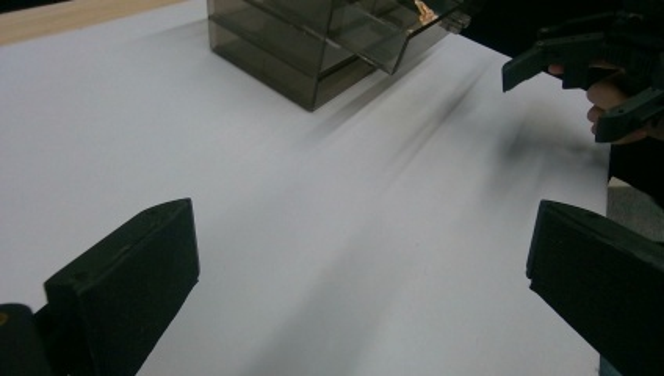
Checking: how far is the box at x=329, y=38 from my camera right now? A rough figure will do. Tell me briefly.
About 261 millimeters from the camera.

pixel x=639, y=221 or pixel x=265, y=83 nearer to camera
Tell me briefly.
Looks like pixel x=265, y=83.

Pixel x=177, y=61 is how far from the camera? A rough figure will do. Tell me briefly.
Its depth is about 325 millimeters.

